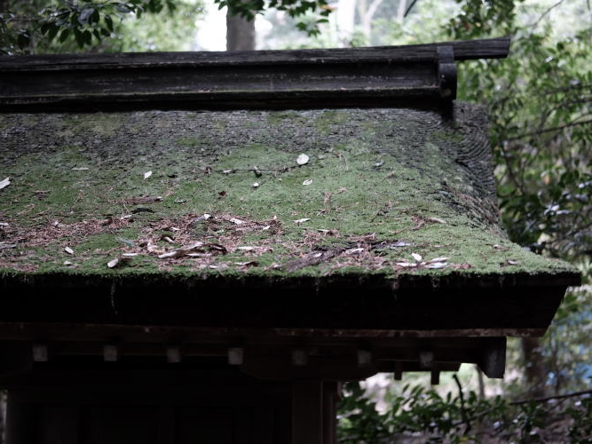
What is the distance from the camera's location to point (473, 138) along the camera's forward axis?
435 centimetres

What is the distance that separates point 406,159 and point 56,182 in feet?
6.73

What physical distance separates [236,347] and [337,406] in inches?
168

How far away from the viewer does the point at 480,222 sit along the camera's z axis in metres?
3.34

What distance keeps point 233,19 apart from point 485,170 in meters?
6.90

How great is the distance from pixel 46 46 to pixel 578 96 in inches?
237

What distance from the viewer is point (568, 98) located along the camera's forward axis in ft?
23.8

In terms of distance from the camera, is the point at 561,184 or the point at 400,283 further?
the point at 561,184

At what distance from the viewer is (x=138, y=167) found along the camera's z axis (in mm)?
3941

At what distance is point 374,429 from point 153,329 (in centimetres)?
406

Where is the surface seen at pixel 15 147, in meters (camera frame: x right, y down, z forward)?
(-1.82, -0.48, 4.21)

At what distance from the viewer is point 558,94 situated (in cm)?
857

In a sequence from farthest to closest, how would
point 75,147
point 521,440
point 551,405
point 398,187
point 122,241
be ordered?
1. point 551,405
2. point 521,440
3. point 75,147
4. point 398,187
5. point 122,241

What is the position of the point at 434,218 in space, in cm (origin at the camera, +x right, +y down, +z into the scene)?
(65, -2, 308)

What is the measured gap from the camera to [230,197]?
3516mm

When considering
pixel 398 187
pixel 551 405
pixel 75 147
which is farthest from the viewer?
pixel 551 405

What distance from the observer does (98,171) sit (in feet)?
12.7

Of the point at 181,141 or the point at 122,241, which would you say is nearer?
the point at 122,241

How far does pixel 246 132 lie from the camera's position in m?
4.37

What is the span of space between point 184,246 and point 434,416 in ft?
12.9

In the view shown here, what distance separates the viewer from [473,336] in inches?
104

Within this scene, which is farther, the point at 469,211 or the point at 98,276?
the point at 469,211

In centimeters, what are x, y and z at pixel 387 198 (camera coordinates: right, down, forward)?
(47, -12, 336)
